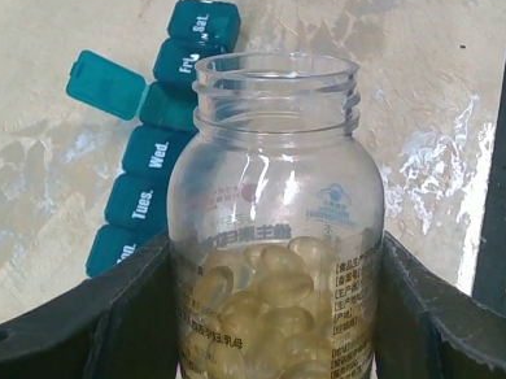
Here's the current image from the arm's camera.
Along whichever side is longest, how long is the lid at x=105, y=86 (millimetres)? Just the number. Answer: 40
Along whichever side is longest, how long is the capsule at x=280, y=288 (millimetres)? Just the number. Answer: 11
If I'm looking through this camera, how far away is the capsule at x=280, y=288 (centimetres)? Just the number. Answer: 10.4
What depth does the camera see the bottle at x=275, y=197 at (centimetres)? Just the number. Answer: 10.4
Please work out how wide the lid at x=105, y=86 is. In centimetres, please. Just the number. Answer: 2.6
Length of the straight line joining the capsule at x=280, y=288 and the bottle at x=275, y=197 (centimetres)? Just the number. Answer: 1.9
